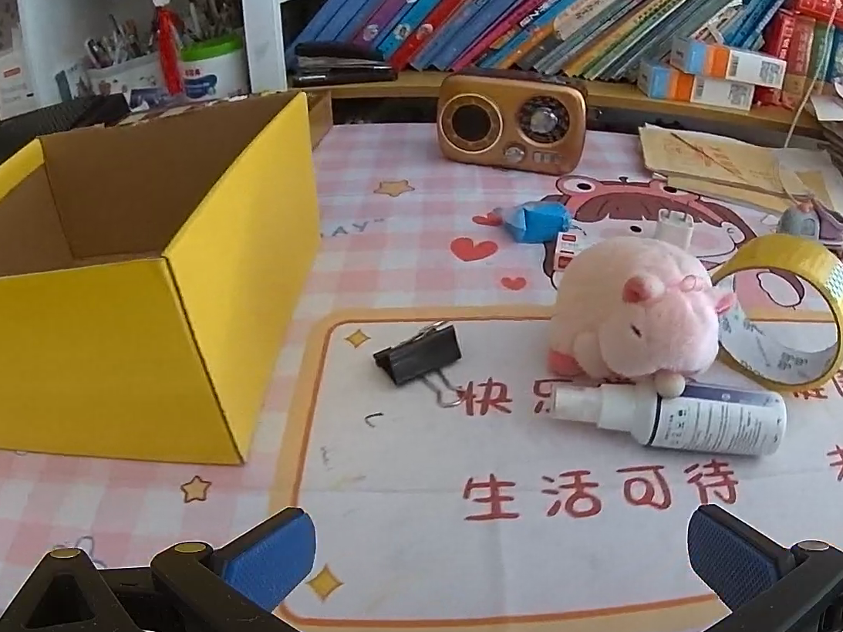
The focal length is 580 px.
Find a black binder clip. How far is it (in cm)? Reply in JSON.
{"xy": [419, 353], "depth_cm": 30.2}
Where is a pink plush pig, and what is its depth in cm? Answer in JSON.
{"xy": [638, 311], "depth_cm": 24.1}
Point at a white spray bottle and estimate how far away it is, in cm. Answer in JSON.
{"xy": [680, 415], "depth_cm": 26.0}
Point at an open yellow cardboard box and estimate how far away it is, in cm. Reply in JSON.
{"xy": [94, 295], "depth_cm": 18.0}
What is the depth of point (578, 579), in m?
0.227
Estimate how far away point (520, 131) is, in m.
0.488
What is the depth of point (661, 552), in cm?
23.8
